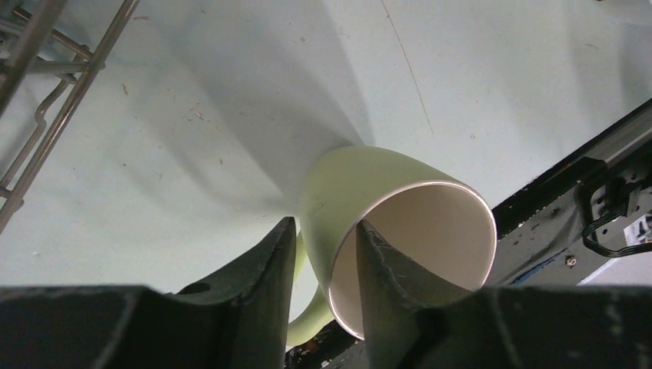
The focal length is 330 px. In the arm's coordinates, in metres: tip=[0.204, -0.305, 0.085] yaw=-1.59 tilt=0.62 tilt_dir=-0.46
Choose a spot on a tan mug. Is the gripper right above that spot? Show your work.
Tan mug: at (367, 182)
Where the gripper would land: (322, 224)
Offset right in the image ~ 0.018 m
Offset up in the image ~ 0.019 m
Image right, in the arm's axes = (cos(yaw), sin(yaw)) = (cos(-1.59), sin(-1.59)) = (-0.019, -1.000)
Image up, in the arm's axes = (-sin(yaw), cos(yaw)) = (1.000, -0.019)
Move = offset right * image right + offset up * image up = 0.018 * (-0.019, -1.000) + 0.019 * (1.000, -0.019) = (0.019, -0.018) m
Goal = tip + move = (0.204, -0.305) + (0.019, -0.018) = (0.223, -0.323) m
Distance to move = sqrt(0.019**2 + (-0.018)**2) = 0.026 m
Lined up (within 0.02 m)? 0.026 >= 0.02, so no
